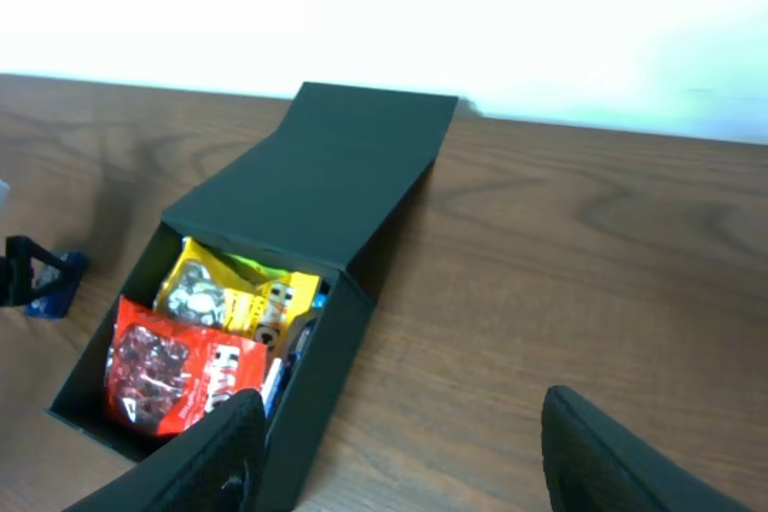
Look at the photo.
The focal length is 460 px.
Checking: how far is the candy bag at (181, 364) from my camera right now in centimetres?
35.8 centimetres
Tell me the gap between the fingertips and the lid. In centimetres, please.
35.2 centimetres
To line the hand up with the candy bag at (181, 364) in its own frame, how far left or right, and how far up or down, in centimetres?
Left by 17.0 centimetres, then down by 15.7 centimetres
